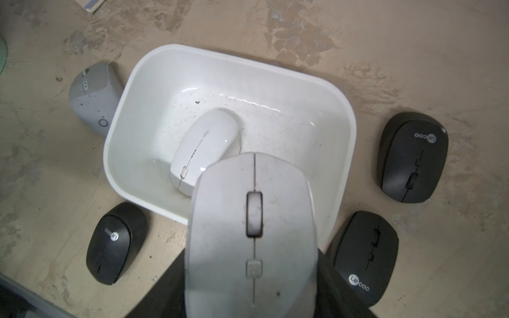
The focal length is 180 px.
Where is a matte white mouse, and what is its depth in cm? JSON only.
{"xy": [251, 248], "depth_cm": 7.0}
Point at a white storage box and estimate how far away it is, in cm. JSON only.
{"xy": [292, 113], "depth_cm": 24.0}
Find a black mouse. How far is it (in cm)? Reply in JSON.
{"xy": [414, 142], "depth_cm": 19.4}
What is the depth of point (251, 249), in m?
0.070
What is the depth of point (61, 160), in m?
0.284
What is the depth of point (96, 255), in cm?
22.5
